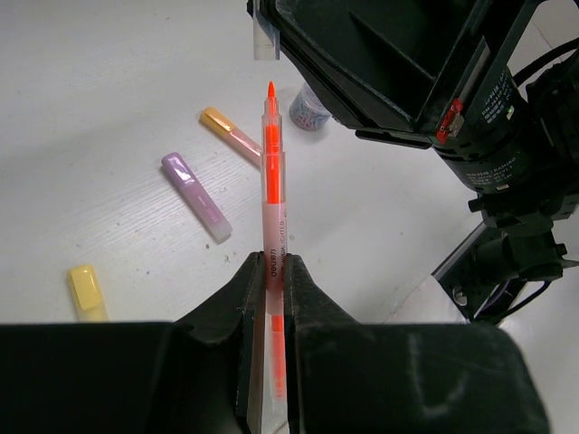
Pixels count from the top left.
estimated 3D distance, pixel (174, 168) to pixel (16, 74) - 7.9 inches.
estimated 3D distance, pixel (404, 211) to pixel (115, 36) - 18.6 inches.
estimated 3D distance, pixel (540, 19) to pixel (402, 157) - 13.8 inches.
